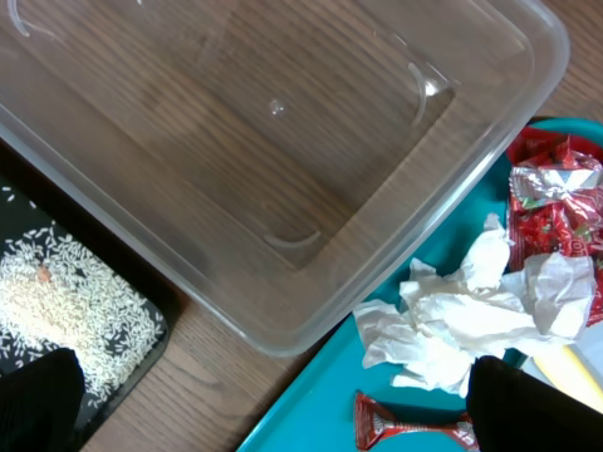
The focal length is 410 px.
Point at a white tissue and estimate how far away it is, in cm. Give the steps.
Location: (478, 313)
Endpoints: (363, 363), (572, 257)
Size in pixels = √((572 - 363)² + (363 - 257)²) = 234 px
Actual size ≈ 13.1 cm
Depth = focal length × actual size / size in pixels = 410 × 13.1 / 234 = 23.0 cm
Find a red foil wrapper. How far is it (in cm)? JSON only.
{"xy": [377, 425], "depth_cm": 26.8}
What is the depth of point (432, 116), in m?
0.255
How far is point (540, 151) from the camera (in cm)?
22.6
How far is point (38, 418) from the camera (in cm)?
7.9
